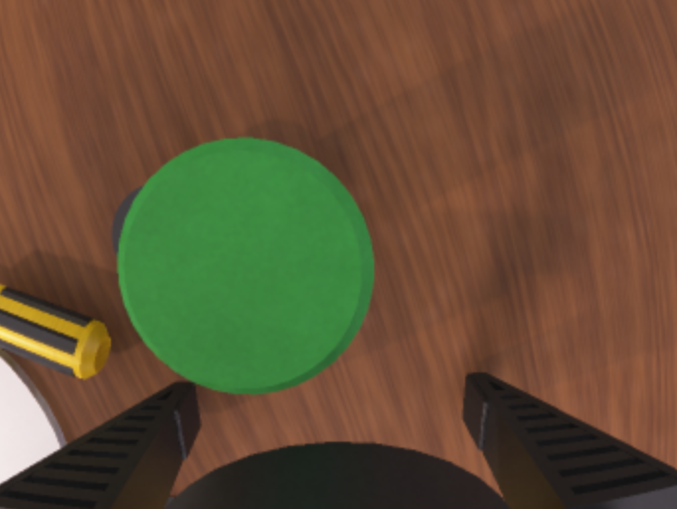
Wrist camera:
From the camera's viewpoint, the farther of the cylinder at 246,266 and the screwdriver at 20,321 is the screwdriver.
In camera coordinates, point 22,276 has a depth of 12.5cm.
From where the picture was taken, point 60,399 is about 13.2cm away.
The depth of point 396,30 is 11.8cm.
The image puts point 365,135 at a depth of 12.2cm.
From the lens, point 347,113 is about 12.1cm away.
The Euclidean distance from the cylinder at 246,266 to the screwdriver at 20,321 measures 10.0cm.
